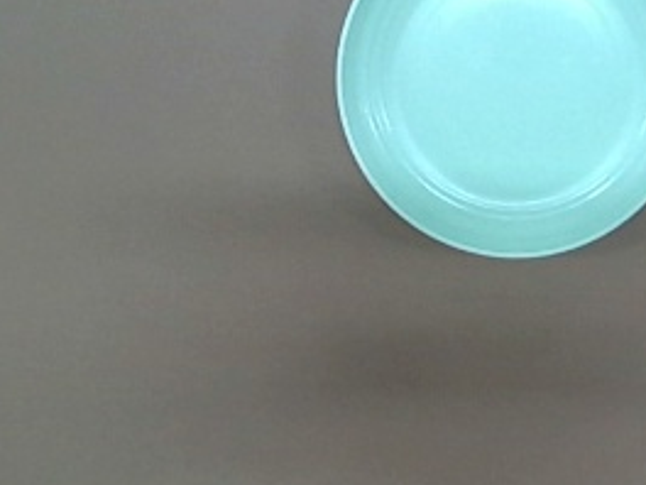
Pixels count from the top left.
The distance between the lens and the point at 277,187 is 57 cm.
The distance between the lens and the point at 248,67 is 56 cm.
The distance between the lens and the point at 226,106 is 57 cm.
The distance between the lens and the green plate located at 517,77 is 52 cm.
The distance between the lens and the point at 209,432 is 62 cm.
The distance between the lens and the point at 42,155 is 59 cm.
